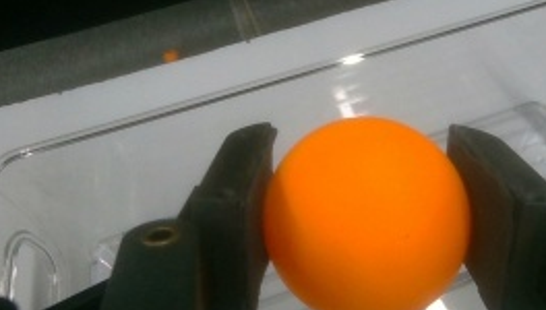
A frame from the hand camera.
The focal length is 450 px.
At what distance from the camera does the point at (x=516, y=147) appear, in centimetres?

Its depth is about 22 centimetres.

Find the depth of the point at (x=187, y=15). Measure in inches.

It's roughly 55 inches from the lens.

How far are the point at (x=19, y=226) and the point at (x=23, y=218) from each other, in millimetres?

4 millimetres

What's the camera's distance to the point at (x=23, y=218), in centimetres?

18 centimetres.

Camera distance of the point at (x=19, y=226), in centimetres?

The camera is 18 centimetres from the point at (x=19, y=226).

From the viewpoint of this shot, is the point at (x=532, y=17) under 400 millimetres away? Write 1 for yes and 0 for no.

1

